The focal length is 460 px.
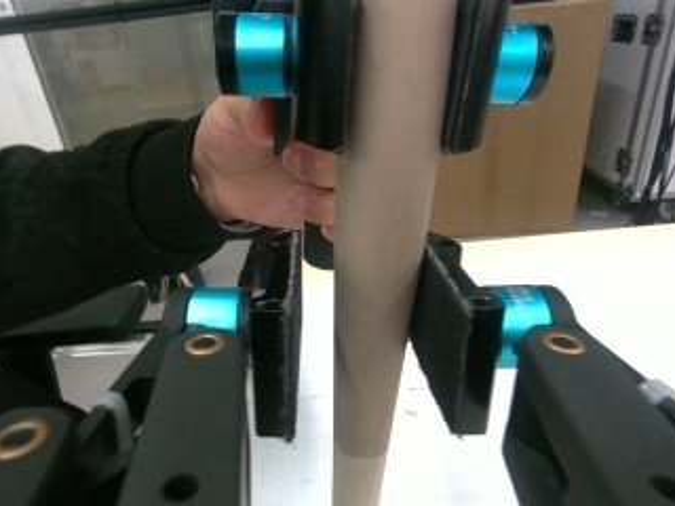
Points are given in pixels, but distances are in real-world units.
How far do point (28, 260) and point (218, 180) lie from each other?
16.6cm

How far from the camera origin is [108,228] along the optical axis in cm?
28.5

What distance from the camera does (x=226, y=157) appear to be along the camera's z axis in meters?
0.230

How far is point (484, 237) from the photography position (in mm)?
2052

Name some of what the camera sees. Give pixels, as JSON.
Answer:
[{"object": "handle", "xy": [378, 262]}]

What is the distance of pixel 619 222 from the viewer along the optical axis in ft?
6.595

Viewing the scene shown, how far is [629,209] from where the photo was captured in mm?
2054

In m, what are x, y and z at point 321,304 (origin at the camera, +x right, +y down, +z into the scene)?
(-0.019, 0.061, 0.542)

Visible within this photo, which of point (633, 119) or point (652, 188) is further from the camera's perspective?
point (633, 119)

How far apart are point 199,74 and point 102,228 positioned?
1.979 meters

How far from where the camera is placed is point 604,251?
1.952 feet

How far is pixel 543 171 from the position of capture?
6.326 ft

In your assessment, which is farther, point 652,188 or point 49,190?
point 652,188

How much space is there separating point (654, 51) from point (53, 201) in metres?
2.214

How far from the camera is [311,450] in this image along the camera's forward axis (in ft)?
1.173

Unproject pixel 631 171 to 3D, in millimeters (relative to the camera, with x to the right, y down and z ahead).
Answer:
(1229, -341, 1994)

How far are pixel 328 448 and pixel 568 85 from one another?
6.020ft

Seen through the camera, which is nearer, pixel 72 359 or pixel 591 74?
pixel 72 359
